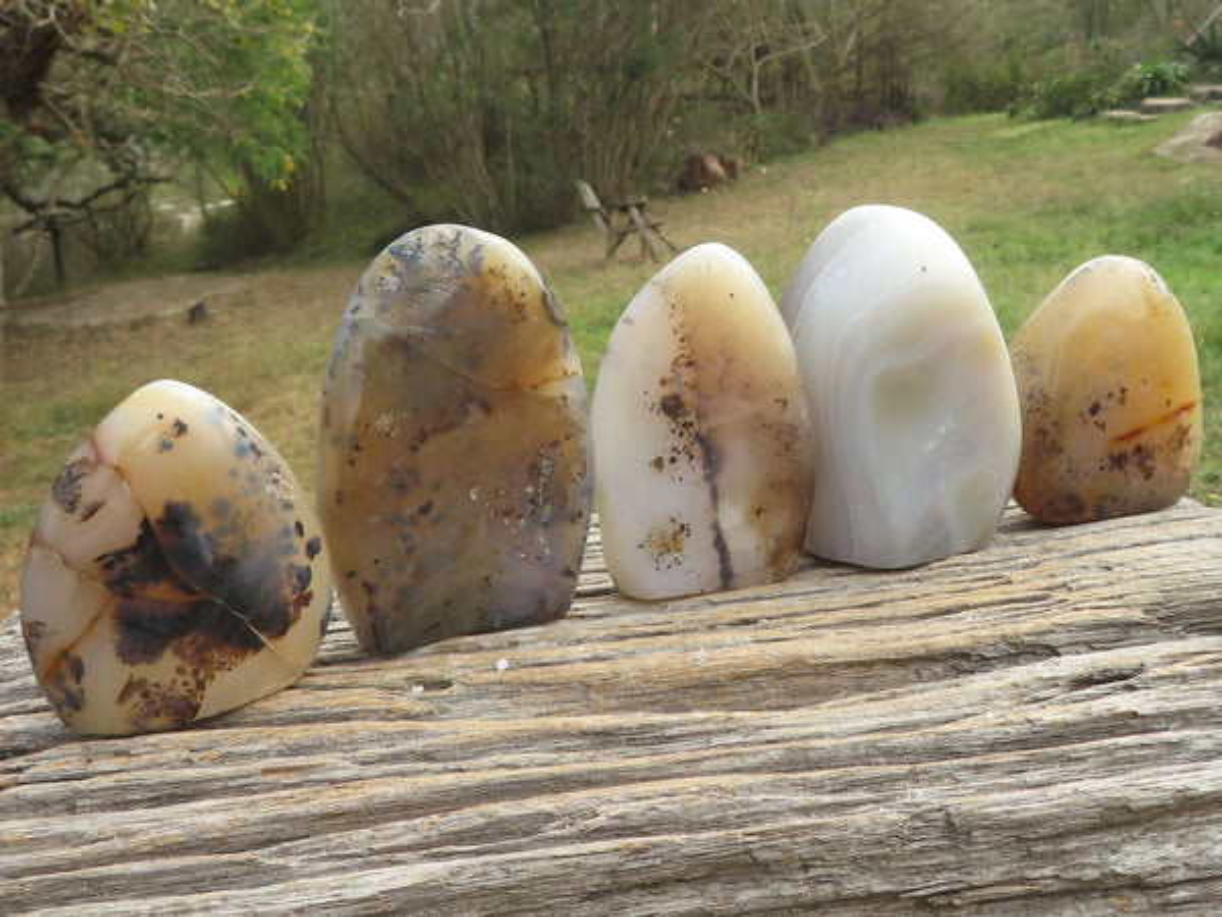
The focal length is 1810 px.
Q1. Please tell me the depth of the white banded agate at (x=903, y=392) as seen from the camera. Roughly is fine. Spell it out.
A1. forty-seven centimetres

Q2. At what distance from the camera does the dendritic agate stone at (x=455, y=443) appear? Roughly is fine. Spell it out.
A2. forty-six centimetres

Q3. camera to point (x=447, y=538) distance pls
Roughly is fine. Spell it out.
A3. forty-six centimetres

